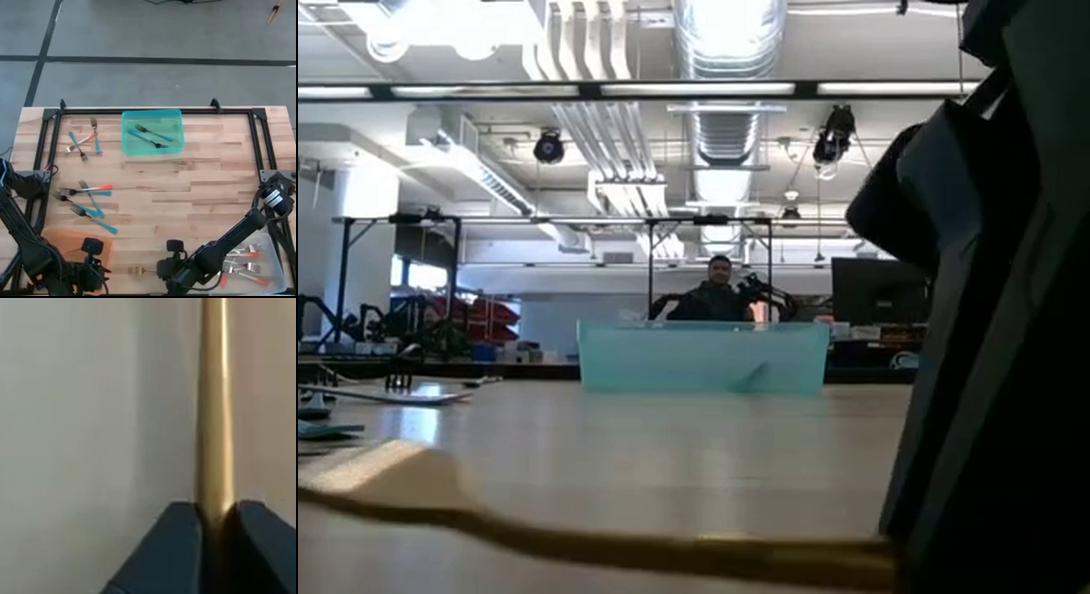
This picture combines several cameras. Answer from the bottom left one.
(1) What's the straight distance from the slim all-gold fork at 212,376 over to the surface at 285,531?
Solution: about 3.0 cm
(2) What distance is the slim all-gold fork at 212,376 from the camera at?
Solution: about 10.8 cm
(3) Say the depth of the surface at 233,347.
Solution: about 11.4 cm
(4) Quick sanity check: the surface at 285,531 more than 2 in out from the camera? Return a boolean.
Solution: true
